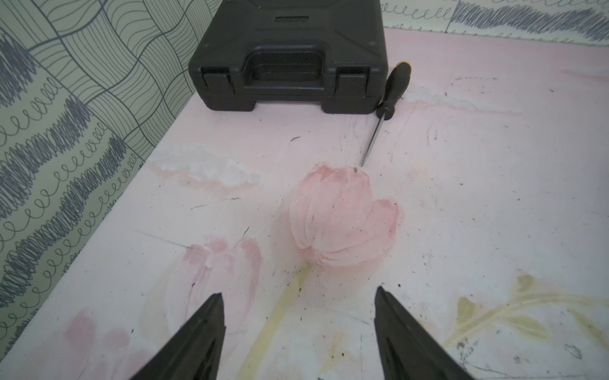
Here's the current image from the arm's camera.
Estimate how far the screwdriver sits to the left or right of the gripper tips. Measure in centimetres.
12.5 right
What distance is the black case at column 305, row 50 from the robot's fingertips? Measure in centimetres. Digits only.
24.8
how far ahead along the gripper direction is the screwdriver
Measure in centimetres. Digits only.
23.5
